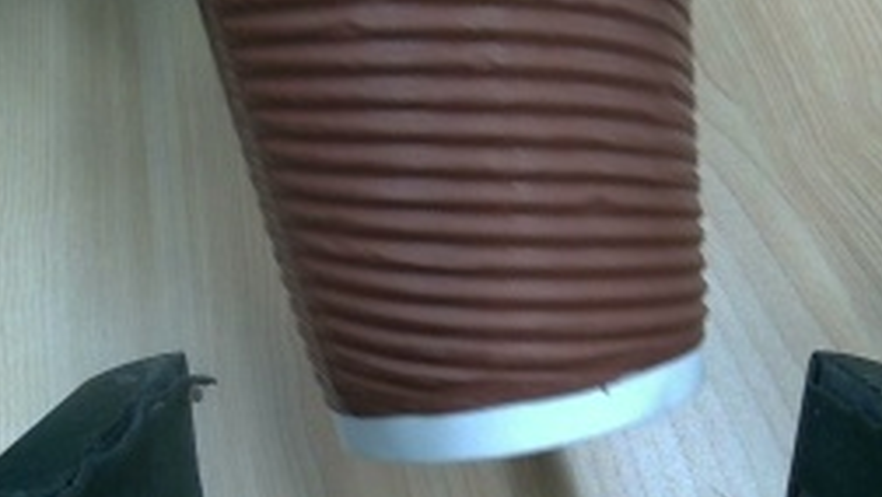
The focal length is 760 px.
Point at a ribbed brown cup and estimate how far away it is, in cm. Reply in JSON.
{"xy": [456, 64], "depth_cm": 8.7}
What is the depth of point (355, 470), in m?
0.185
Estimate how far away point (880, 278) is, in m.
0.195
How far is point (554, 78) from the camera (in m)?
0.089
